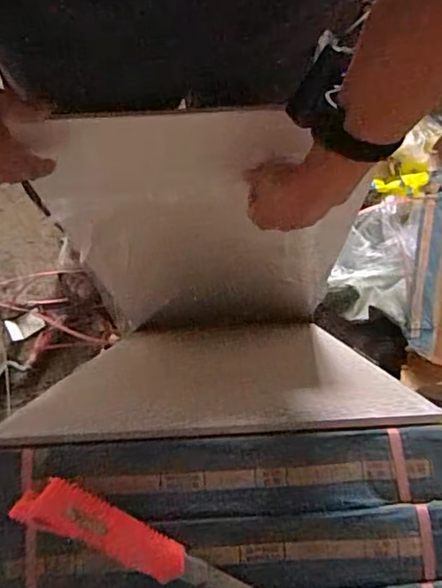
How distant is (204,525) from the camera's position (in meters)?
0.458

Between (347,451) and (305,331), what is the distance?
0.693 m

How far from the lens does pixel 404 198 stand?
1.268 metres

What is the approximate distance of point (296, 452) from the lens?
476 millimetres

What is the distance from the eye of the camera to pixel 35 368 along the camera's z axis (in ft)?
4.125

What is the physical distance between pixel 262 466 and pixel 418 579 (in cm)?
15.0

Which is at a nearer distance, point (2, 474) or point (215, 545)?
point (215, 545)

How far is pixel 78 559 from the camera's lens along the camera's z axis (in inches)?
18.13

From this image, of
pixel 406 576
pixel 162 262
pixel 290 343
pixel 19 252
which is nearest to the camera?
pixel 406 576

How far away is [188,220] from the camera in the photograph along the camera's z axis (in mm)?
735

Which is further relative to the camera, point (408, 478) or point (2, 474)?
point (2, 474)

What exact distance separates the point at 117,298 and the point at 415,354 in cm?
55.7

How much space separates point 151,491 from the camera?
1.525 ft

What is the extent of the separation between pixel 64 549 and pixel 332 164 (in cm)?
38.7

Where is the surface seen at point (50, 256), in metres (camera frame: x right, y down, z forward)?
(-0.409, -0.095, 1.327)

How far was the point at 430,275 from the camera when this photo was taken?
3.399 feet

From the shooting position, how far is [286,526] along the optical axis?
1.515 ft

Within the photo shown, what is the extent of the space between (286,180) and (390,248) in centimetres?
82.3

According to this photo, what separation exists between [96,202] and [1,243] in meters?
0.766

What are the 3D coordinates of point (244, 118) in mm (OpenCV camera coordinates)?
(23, -172, 519)

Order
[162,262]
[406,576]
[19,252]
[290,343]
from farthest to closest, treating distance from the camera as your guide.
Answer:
[19,252] > [290,343] > [162,262] > [406,576]

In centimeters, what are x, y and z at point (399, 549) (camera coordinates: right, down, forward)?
(14.5, 20.5, 45.2)

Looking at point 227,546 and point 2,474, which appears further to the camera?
point 2,474
